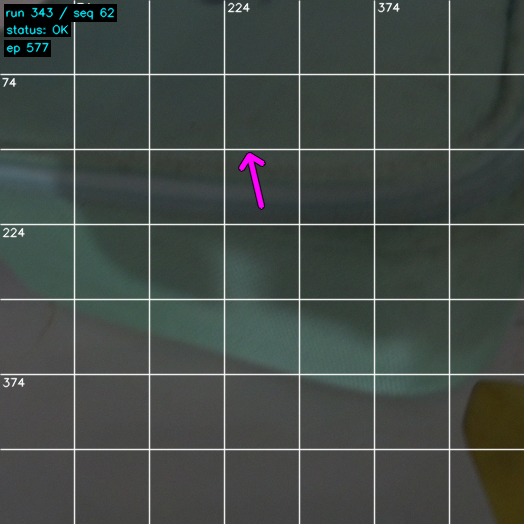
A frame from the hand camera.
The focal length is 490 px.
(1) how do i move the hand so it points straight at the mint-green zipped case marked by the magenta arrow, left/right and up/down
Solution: Right by 0.6 cm / up by 4.0 cm.
